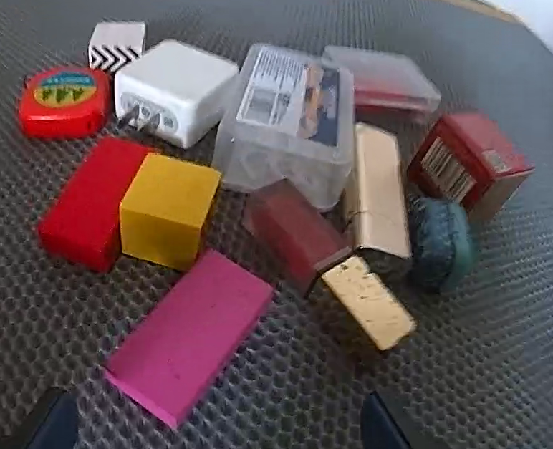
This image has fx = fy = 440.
* **camera-to-white charger at x=176, y=92 distance (millimeters):** 209
* **lens-to-red tape measure at x=65, y=102 distance (millimeters):** 204
* **estimated depth of the pink block at x=190, y=339 (millimeters):** 157
* **the red block at x=90, y=203 z-depth (millimeters):** 173
* **the gold case at x=380, y=192 distance to camera (millimeters):** 208
* **point x=464, y=339 z distance from camera (millimeters):** 196
* **camera proximity point x=487, y=167 vs the yellow cube at x=169, y=210:** yellow cube at x=169, y=210
* **measured depth of point x=212, y=378 (millimeters):** 153
